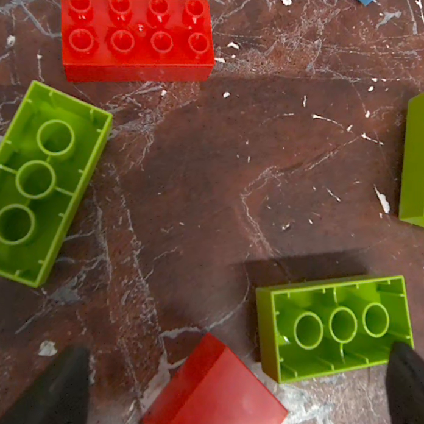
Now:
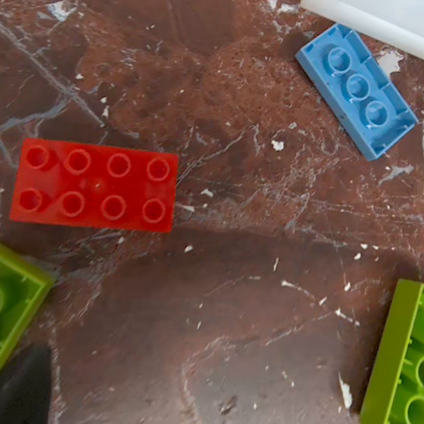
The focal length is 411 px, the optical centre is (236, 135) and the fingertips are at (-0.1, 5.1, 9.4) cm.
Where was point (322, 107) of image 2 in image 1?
out of view
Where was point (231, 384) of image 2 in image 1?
[286, 206]
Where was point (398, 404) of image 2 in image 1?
out of view
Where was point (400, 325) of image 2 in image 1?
[420, 129]
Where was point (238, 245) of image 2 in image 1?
[269, 88]
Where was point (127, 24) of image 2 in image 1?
out of view
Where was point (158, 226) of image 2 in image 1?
[204, 59]
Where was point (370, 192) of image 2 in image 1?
[371, 35]
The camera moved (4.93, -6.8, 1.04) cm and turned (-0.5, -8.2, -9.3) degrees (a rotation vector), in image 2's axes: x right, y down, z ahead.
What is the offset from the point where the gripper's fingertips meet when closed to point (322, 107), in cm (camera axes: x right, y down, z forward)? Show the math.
Same point in image 1: out of view, so can't triangulate
Depth ≈ 21.8 cm
Right of the camera = (x - centre x) · depth / focal length = (322 - 236) · 21.8 / 411 = 4.6 cm
Down from the camera = (y - centre y) · depth / focal length = (107 - 135) · 21.8 / 411 = -1.5 cm
Offset = (right, down, depth) - fingertips = (4.6, -1.5, 21.8) - (-0.1, 5.1, 9.4) = (4.7, -6.6, 12.4) cm
Between the fingers? no
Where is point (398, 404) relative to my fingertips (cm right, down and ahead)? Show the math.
Same point in image 1: out of view, so can't triangulate
Depth ≈ 17.7 cm
Right of the camera ≈ 7.0 cm
Down from the camera ≈ 10.9 cm
Offset = (right, down, depth) - fingertips = (7.0, 10.9, 17.7) - (-0.1, 5.1, 9.4) = (7.1, 5.8, 8.3) cm
Between the fingers? no
